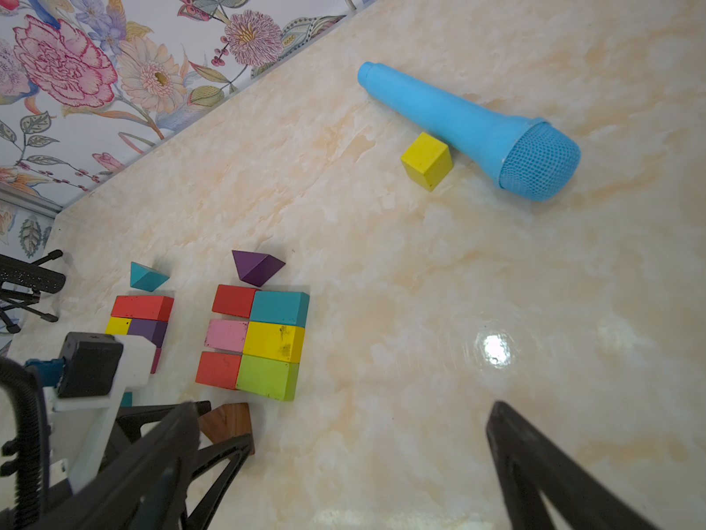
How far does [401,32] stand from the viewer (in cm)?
35.1

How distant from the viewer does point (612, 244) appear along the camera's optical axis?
7.96 inches

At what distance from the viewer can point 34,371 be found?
0.149 m

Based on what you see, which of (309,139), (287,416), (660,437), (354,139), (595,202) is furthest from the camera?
(309,139)

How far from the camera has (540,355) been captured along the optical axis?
0.202 m

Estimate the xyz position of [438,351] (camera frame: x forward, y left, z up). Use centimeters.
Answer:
(23.0, -6.4, -6.1)

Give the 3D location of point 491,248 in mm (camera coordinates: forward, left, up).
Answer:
(234, -107, 13)

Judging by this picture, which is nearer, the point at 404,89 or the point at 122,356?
the point at 122,356

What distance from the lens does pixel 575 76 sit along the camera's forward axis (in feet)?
0.801

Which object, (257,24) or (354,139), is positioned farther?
(257,24)

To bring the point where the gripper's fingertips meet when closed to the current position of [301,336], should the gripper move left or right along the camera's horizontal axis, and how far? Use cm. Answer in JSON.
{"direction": "left", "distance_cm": 4.7}

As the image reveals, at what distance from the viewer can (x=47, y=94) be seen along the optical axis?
1.600 feet

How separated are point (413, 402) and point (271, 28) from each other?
51.9 centimetres

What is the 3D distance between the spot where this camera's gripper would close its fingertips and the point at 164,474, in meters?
0.050

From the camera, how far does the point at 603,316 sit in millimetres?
194

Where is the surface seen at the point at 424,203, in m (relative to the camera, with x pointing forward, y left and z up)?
(0.271, -0.065, 0.053)

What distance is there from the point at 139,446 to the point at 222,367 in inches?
9.74

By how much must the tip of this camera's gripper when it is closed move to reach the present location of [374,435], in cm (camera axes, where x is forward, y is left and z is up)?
(13.5, -1.9, -7.4)

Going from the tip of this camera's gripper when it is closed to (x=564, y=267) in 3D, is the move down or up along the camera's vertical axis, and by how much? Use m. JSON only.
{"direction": "up", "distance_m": 0.046}

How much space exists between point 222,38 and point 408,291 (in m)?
0.477

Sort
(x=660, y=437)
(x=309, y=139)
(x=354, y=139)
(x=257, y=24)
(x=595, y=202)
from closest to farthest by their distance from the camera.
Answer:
1. (x=660, y=437)
2. (x=595, y=202)
3. (x=354, y=139)
4. (x=309, y=139)
5. (x=257, y=24)

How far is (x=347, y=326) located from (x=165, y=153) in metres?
0.503

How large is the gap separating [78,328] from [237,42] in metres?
0.516

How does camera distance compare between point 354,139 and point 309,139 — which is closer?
point 354,139

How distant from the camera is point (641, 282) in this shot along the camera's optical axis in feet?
0.625

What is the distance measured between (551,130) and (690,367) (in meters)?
0.148

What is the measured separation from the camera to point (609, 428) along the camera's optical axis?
0.179 m
